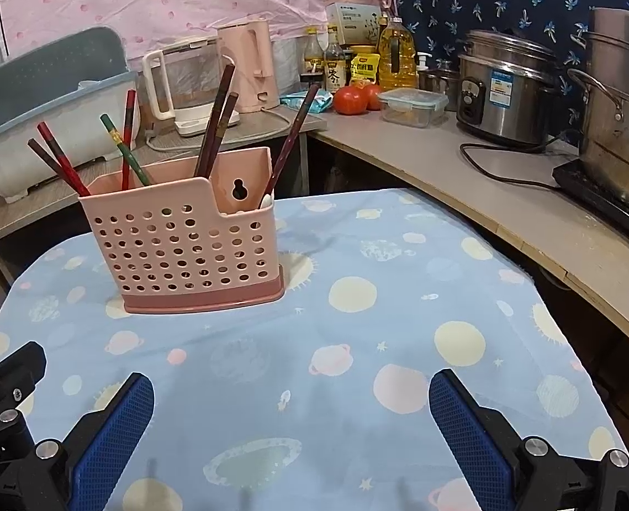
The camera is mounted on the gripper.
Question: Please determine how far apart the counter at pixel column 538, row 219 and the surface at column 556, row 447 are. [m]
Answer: 0.329 m

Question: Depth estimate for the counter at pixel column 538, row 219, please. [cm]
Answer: Close to 41.8 cm.

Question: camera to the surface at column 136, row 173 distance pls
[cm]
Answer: It's about 30.0 cm away.

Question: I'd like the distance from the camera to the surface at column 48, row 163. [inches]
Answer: 9.2 in, roughly.

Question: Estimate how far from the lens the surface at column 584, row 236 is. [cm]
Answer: Around 38.6 cm.

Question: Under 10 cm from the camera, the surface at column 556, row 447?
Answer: no

